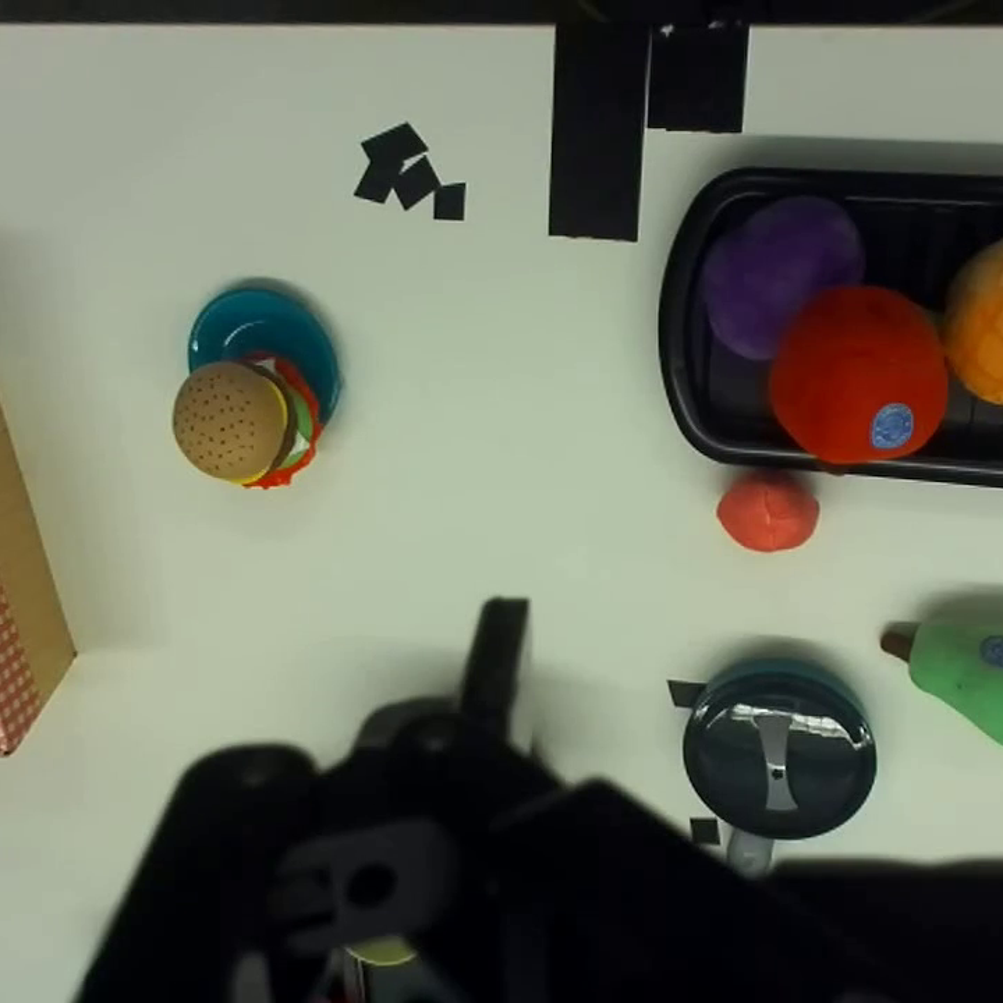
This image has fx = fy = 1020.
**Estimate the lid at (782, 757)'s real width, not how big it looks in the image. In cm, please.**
approx. 11.1 cm

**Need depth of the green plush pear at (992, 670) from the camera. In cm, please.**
approx. 53.3 cm

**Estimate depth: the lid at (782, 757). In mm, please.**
approx. 599 mm

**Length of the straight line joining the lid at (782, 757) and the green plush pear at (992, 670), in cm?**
approx. 13.3 cm

